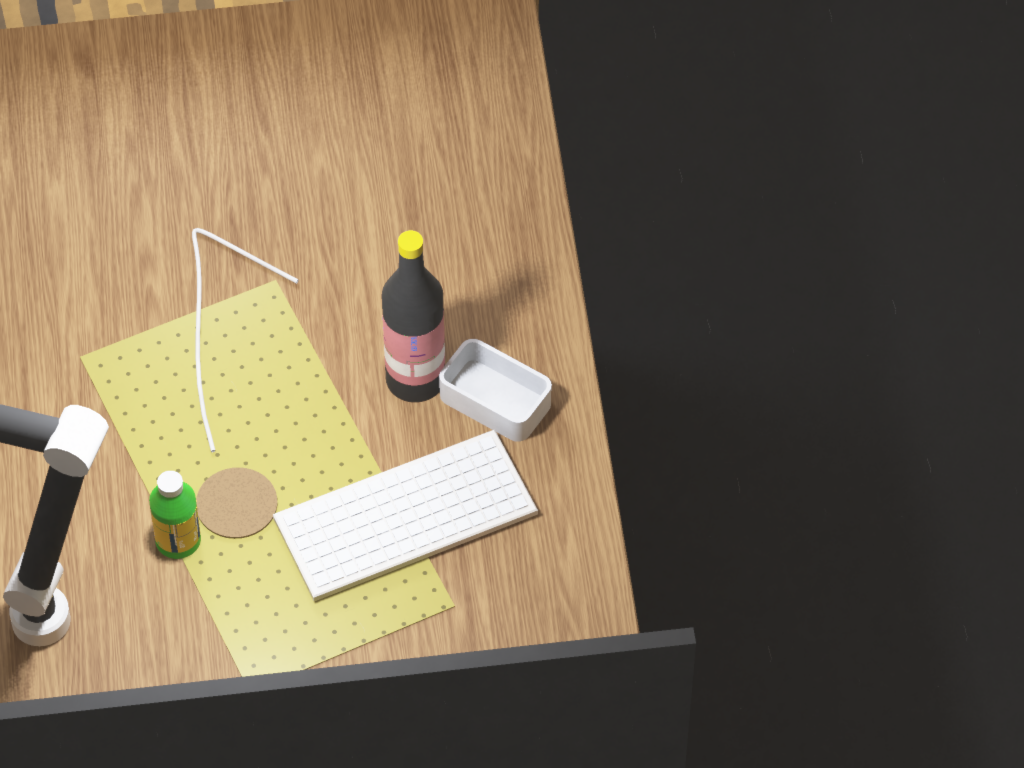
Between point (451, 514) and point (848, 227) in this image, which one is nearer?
point (451, 514)

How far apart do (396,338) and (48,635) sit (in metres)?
0.56

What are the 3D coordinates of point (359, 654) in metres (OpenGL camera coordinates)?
(-0.185, -0.328, -4.538)

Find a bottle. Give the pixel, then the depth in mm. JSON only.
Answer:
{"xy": [174, 516], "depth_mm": 4528}

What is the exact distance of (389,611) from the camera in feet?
14.99

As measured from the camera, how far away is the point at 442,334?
4653 mm

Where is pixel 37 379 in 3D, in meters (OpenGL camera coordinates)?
(-0.603, 0.006, -4.755)

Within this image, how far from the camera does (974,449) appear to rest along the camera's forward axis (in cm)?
578.9

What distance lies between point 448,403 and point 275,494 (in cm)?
25.3

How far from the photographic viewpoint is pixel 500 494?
4.64 meters

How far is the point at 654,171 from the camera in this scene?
6.08 m

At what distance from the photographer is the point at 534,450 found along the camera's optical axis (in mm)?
4698

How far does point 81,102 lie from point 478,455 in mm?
778

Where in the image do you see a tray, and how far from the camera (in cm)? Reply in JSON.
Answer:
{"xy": [495, 390], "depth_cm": 474.3}

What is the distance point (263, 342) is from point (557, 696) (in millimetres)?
867

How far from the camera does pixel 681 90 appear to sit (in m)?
6.17

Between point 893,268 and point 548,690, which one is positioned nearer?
point 548,690

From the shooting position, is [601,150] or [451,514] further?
[601,150]

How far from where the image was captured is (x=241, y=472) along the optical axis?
15.329ft
